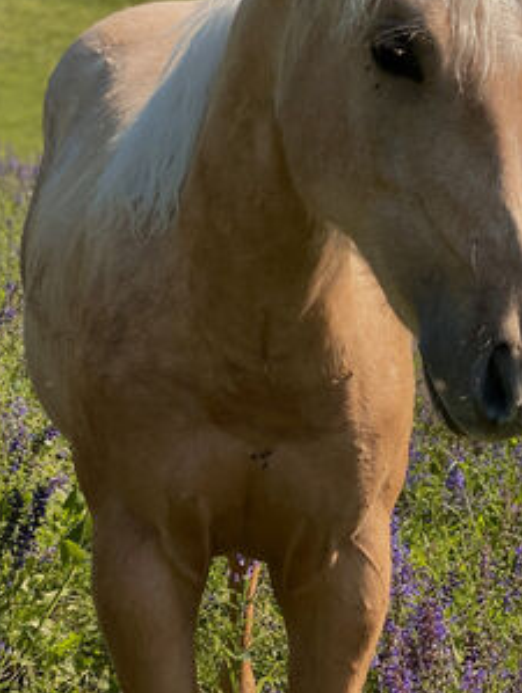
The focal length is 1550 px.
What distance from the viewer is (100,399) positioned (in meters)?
3.24

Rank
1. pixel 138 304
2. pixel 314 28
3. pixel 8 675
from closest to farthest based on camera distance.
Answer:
1. pixel 314 28
2. pixel 138 304
3. pixel 8 675

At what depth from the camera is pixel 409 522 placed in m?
5.14

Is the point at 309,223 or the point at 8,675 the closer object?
the point at 309,223

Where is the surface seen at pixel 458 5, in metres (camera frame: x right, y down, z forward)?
(0.31, -0.54, 2.46)

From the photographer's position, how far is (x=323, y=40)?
2683 mm

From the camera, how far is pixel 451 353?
8.10ft

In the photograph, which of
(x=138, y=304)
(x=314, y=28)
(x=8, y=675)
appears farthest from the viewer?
(x=8, y=675)

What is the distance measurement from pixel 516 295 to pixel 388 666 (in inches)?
66.2

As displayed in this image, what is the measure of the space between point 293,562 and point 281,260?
0.66 m

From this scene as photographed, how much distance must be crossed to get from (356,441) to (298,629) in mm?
452

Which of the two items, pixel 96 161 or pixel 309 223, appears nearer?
pixel 309 223

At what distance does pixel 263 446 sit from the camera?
10.3ft

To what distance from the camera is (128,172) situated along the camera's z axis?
3449 millimetres

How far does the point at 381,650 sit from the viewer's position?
4.23 meters

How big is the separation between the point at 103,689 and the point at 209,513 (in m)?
1.23

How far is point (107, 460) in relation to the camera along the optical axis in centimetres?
327

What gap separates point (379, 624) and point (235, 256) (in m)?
0.85

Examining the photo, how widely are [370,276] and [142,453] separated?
0.60m

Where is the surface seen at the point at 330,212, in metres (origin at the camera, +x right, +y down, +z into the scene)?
(0.12, -0.24, 2.78)

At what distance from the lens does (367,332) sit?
3.22 m

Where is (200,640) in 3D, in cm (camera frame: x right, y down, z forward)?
(-17, 86, 452)

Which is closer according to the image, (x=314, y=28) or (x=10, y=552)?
(x=314, y=28)
